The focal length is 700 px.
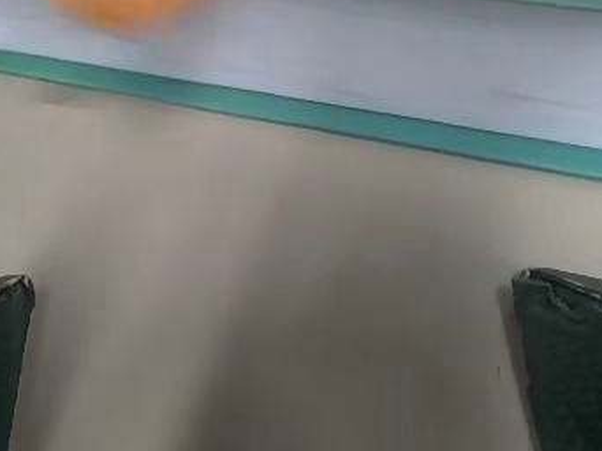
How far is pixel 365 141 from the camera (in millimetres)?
118

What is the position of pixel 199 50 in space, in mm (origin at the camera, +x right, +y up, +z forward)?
(-18, 30, 119)

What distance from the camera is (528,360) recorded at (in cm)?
9.4

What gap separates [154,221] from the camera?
0.108m

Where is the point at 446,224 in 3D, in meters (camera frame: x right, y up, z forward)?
(0.022, 0.000, 0.110)

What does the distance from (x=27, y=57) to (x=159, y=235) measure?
46 mm

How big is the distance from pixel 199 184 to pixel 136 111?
0.019 metres

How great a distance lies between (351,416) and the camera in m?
0.094

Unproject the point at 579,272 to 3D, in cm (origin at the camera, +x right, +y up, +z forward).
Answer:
(4.0, -0.7, 10.7)

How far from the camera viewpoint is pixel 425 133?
0.117m

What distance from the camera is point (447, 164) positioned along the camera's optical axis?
0.116 meters

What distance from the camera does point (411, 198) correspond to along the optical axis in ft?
0.369

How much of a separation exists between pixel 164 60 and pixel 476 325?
67 mm

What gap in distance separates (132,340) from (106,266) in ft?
0.043

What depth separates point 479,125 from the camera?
11.6cm

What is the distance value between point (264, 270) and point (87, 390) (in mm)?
31

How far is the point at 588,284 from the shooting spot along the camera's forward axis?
0.087 meters
